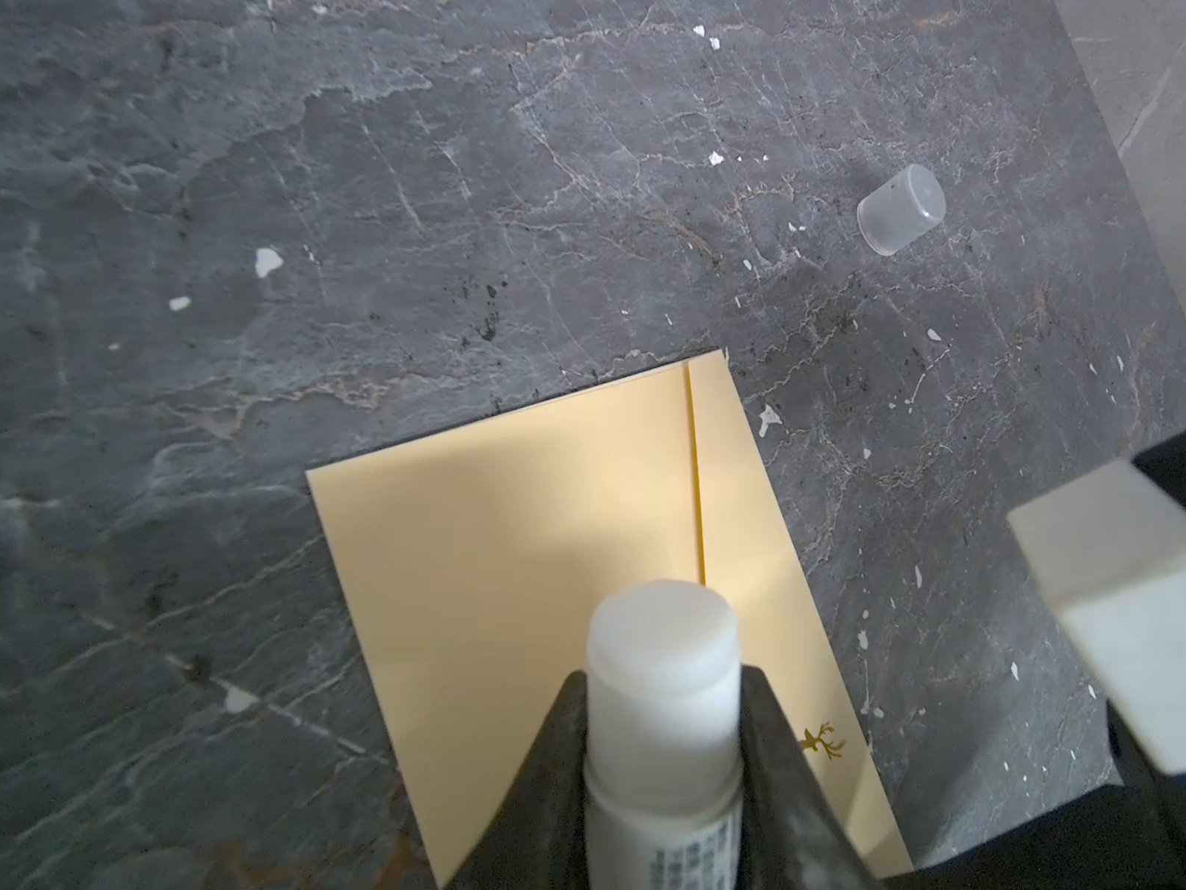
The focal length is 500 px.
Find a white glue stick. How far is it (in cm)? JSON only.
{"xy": [664, 650], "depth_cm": 6.7}
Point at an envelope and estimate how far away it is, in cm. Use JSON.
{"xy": [511, 517], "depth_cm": 11.4}
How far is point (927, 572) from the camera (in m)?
0.182
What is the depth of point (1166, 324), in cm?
39.6
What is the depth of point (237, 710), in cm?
8.5
